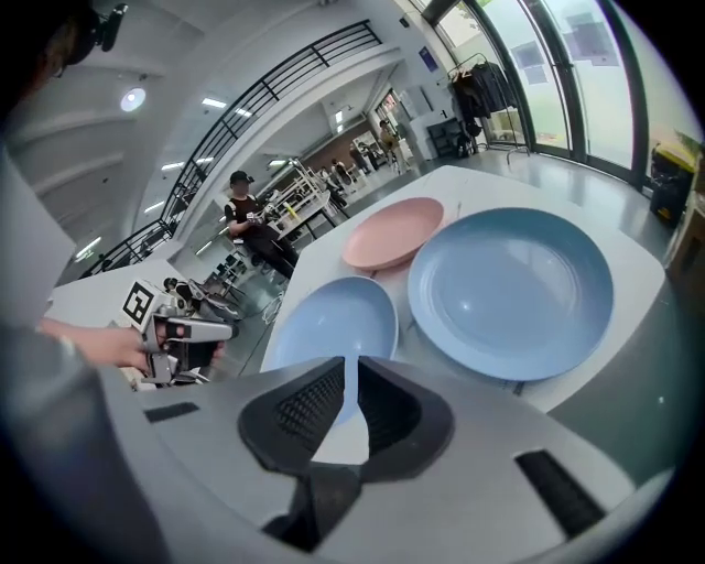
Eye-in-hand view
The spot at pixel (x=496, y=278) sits 18.0 cm from the camera.
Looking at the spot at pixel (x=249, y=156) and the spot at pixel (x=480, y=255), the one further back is the spot at pixel (x=249, y=156).
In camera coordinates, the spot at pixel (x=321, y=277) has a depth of 45.9 cm.
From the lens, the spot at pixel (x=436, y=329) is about 16.3 cm away.
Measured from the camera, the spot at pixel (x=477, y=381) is 12.5 cm away.
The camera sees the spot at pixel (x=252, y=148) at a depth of 287.2 cm.
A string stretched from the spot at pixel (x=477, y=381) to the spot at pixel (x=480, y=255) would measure 17.8 cm.
